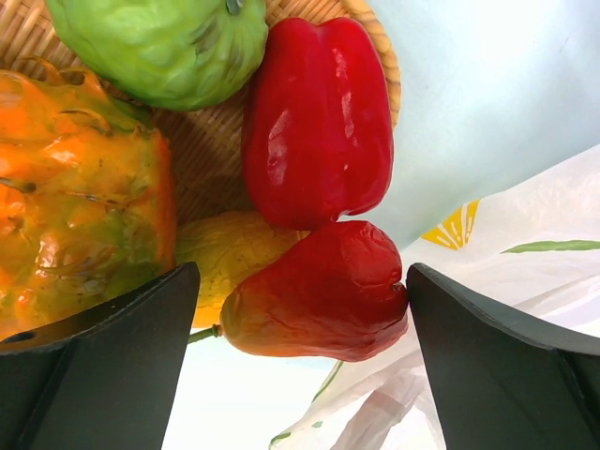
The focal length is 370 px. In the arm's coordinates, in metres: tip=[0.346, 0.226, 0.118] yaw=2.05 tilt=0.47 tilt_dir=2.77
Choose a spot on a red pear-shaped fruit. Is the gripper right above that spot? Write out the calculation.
Red pear-shaped fruit: at (319, 295)
Spot straight below the gripper: (296, 262)
Error right in the image ≈ 0.001 m
Error up in the image ≈ 0.000 m
Image right, in the arm's axes = (cos(yaw), sin(yaw)) = (cos(2.05), sin(2.05)) = (-0.461, 0.887)
Image up, in the arm's axes = (-sin(yaw), cos(yaw)) = (-0.887, -0.461)
Move = error right * image right + error up * image up = 0.001 * (-0.461, 0.887) + 0.000 * (-0.887, -0.461) = (0.000, 0.001) m
Target = tip + move = (0.346, 0.226) + (0.000, 0.001) = (0.346, 0.227) m
Length of the move = sqrt(0.000^2 + 0.001^2) = 0.001 m
Lined up (within 0.02 m)? 0.001 < 0.02, so yes
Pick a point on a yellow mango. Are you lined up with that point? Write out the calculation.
Yellow mango: at (235, 254)
Spot straight below the gripper: (296, 262)
Error right in the image ≈ -0.020 m
Error up in the image ≈ -0.014 m (measured parallel to the ground, though from here the point appears above the landing spot)
Image right, in the arm's axes = (cos(yaw), sin(yaw)) = (cos(2.05), sin(2.05)) = (-0.461, 0.887)
Image up, in the arm's axes = (-sin(yaw), cos(yaw)) = (-0.887, -0.461)
Move = error right * image right + error up * image up = -0.020 * (-0.461, 0.887) + (-0.014) * (-0.887, -0.461) = (0.022, -0.011) m
Target = tip + move = (0.346, 0.226) + (0.022, -0.011) = (0.368, 0.215) m
Length of the move = sqrt(0.022^2 + (-0.011)^2) = 0.025 m
Lined up (within 0.02 m)? 0.025 >= 0.02, so no
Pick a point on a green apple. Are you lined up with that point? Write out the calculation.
Green apple: at (160, 42)
Spot straight below the gripper: (296, 262)
Error right in the image ≈ -0.035 m
Error up in the image ≈ 0.080 m
Image right, in the arm's axes = (cos(yaw), sin(yaw)) = (cos(2.05), sin(2.05)) = (-0.461, 0.887)
Image up, in the arm's axes = (-sin(yaw), cos(yaw)) = (-0.887, -0.461)
Move = error right * image right + error up * image up = -0.035 * (-0.461, 0.887) + 0.080 * (-0.887, -0.461) = (-0.055, -0.068) m
Target = tip + move = (0.346, 0.226) + (-0.055, -0.068) = (0.291, 0.158) m
Length of the move = sqrt((-0.055)^2 + (-0.068)^2) = 0.087 m
Lined up (within 0.02 m)? 0.087 >= 0.02, so no
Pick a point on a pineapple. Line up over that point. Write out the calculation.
Pineapple: at (76, 187)
Spot straight below the gripper: (296, 262)
Error right in the image ≈ -0.067 m
Error up in the image ≈ 0.045 m
Image right, in the arm's axes = (cos(yaw), sin(yaw)) = (cos(2.05), sin(2.05)) = (-0.461, 0.887)
Image up, in the arm's axes = (-sin(yaw), cos(yaw)) = (-0.887, -0.461)
Move = error right * image right + error up * image up = -0.067 * (-0.461, 0.887) + 0.045 * (-0.887, -0.461) = (-0.009, -0.080) m
Target = tip + move = (0.346, 0.226) + (-0.009, -0.080) = (0.337, 0.146) m
Length of the move = sqrt((-0.009)^2 + (-0.080)^2) = 0.081 m
Lined up to begin with (within 0.02 m)? 0.081 >= 0.02, so no
